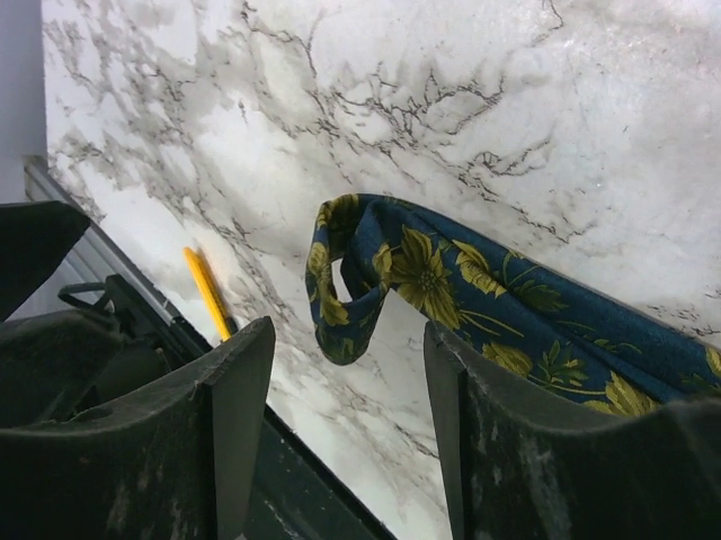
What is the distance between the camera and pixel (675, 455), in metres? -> It's about 0.034 m away.
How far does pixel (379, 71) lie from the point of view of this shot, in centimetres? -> 18.1 cm.
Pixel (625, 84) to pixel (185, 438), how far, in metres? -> 0.150 m
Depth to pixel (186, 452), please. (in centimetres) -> Looks like 7.8 cm.
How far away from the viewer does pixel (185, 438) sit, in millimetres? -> 78 mm, roughly.
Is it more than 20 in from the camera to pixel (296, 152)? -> no
